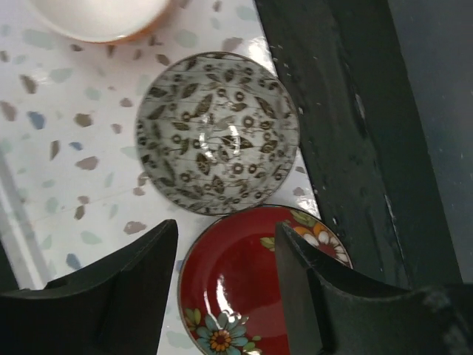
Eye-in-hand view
Suppose the photo fades out column by column, beginning on the left. Is the white bowl at column 99, row 21 gone before the middle of the picture?
yes
For the longest reach from an image edge to the white bowl at column 99, row 21, should the arm enter from the left or right edge?
right
